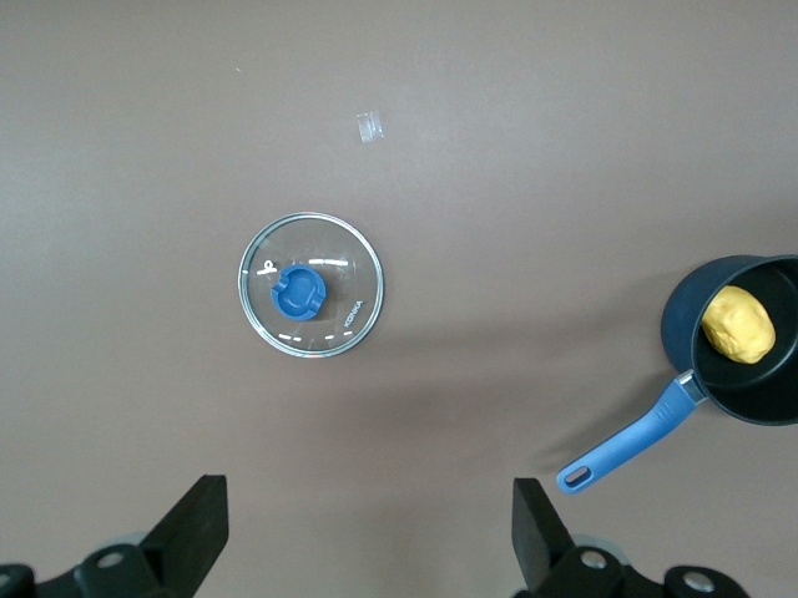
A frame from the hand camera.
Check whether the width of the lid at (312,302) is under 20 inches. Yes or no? Yes
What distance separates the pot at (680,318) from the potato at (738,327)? Approx. 2.3 inches
